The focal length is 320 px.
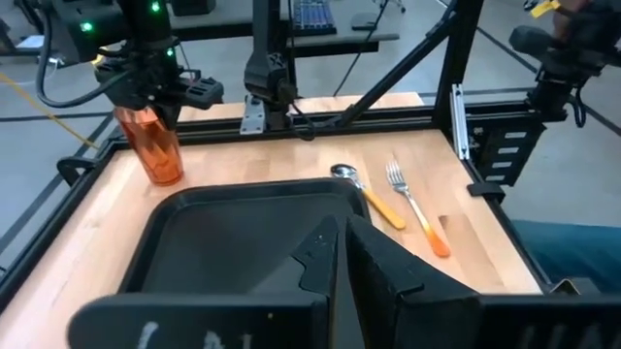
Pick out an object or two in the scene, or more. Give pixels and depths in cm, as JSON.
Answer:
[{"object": "cup", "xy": [156, 145], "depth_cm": 52.3}]

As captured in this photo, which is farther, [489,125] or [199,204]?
[489,125]

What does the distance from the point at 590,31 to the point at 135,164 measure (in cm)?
90.2

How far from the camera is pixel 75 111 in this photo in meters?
2.657

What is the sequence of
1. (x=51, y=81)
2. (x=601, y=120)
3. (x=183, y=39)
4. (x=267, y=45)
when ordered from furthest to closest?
(x=51, y=81) > (x=601, y=120) > (x=183, y=39) > (x=267, y=45)

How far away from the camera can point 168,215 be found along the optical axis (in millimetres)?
529

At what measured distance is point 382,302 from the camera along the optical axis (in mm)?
67

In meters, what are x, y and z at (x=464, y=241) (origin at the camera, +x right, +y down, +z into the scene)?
(0.226, 0.096, 0.468)

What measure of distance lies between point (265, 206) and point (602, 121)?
2.483m

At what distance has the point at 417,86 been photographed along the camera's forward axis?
103.87 inches

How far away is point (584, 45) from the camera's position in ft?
1.886

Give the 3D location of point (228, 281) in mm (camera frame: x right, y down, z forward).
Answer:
(-118, 145, 437)

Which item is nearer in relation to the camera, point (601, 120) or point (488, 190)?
point (488, 190)

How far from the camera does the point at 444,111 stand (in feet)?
2.177

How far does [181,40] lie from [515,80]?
2547mm

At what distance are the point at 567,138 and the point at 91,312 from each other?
2.466m

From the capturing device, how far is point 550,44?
2.002ft

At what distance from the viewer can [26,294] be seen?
43.7 cm
